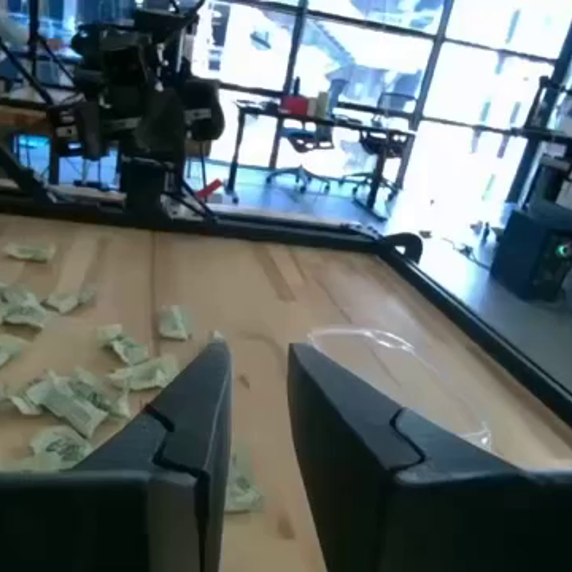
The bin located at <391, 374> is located 39 cm from the end effector's fingertips.
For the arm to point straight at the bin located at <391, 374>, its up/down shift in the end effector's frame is 19 cm down.
